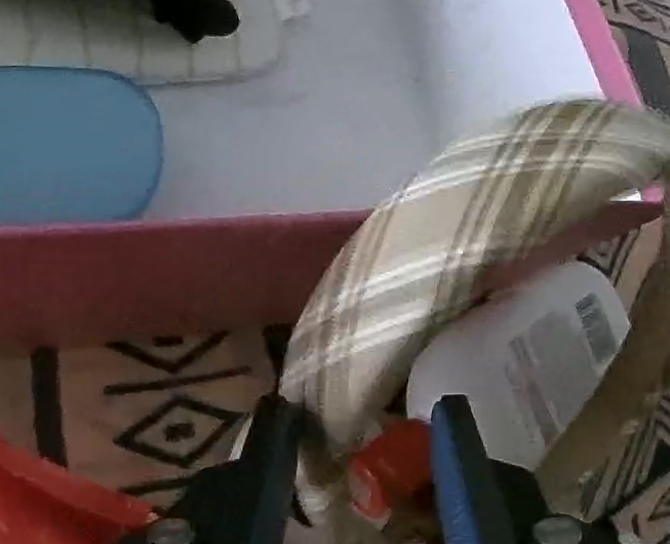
The distance from the camera to the surface at (630, 34) is 0.39 m.
The straight-line distance between the surface at (461, 164) and the surface at (659, 95) is 0.34 m.
The estimated depth of the surface at (470, 231) from the camera is 0.11 m.
In the real scene, the surface at (470, 231) and the surface at (49, 1) are separated by 0.17 m, point to point.
